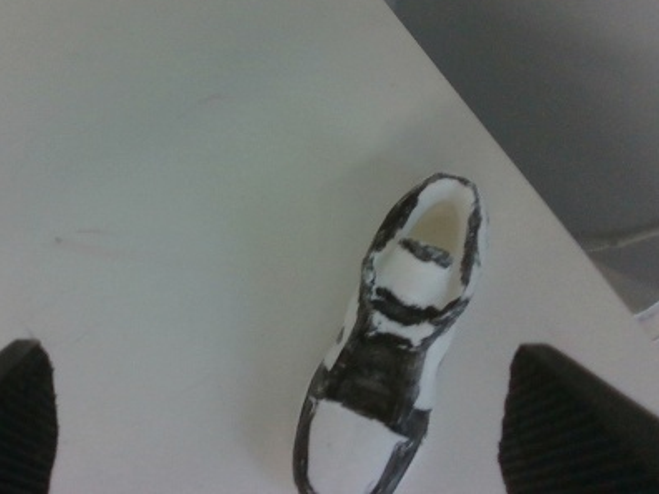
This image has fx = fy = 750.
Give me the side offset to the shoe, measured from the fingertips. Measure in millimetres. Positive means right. 65
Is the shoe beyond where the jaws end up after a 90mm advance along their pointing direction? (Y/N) Y
